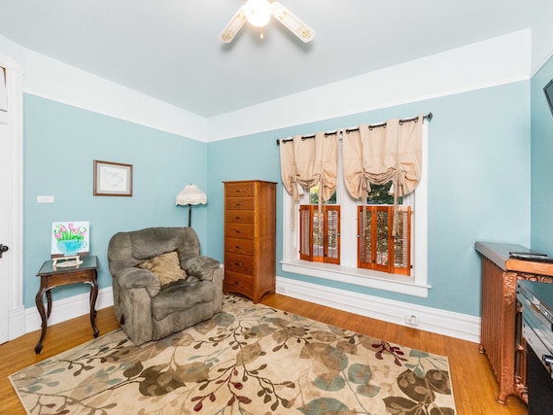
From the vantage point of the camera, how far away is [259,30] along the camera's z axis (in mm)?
2102

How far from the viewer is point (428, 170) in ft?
7.93

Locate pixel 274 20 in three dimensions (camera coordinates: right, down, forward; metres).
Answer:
(-0.01, -1.57, 2.00)

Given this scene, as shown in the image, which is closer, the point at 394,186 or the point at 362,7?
the point at 362,7

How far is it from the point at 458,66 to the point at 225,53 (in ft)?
7.60

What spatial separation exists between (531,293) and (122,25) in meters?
3.40

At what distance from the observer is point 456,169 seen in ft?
7.52

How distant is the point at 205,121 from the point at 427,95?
11.2ft

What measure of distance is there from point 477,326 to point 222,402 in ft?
7.69

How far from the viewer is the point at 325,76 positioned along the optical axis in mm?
2837

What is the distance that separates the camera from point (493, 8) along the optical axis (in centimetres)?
181

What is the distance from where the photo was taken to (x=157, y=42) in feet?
7.59

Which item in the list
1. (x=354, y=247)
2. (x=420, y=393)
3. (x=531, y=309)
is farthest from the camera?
(x=354, y=247)

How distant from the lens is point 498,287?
165 cm

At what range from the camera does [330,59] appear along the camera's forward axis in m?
2.51

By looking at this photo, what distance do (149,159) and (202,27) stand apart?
2.04 metres

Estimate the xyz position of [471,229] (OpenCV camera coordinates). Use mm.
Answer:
(1892, 216, 2233)

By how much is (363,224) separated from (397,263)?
0.59m

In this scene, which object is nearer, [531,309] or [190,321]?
[531,309]

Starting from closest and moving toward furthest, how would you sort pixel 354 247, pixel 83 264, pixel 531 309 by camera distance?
pixel 531 309
pixel 83 264
pixel 354 247

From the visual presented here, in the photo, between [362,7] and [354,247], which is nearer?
[362,7]

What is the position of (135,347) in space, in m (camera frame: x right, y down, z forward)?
(-1.27, 1.26, 2.19)

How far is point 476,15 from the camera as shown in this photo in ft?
6.16
